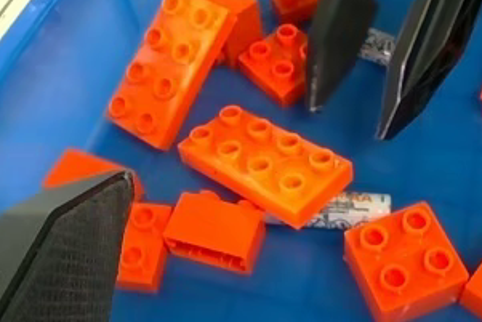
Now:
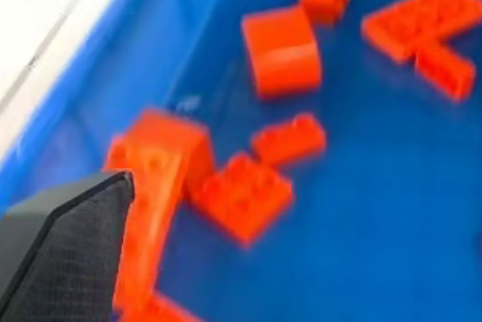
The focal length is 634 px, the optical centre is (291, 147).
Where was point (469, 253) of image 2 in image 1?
[466, 104]
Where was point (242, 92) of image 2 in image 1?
out of view
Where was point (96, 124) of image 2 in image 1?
out of view
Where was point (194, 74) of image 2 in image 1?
out of view
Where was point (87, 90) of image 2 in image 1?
out of view
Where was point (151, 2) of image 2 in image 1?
out of view
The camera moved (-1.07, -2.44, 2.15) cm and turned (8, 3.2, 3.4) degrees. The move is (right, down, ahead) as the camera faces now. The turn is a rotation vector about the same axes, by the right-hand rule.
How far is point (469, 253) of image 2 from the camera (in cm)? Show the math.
Same point in image 1: (466, 104)
Lens distortion: small
Corrected for the turn = (466, 104) rotated by (-8, -3.2, -3.4) degrees = (428, 183)
Disparity in y = 183 - 253 = -70 px
Pixels from centre = 183 - 147 = 36 px
Depth = (focal length × move down - pixels from centre × move ahead) / disparity = (634 × (-2.44) - 36 × 2.15) / (-70) = (-1546.96 - 77.4) / (-70) = -1624.36 / (-70) = 23.2 cm
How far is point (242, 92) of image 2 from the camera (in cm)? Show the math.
Same point in image 1: out of view, so can't triangulate
Depth by eye ≈ 29.8 cm
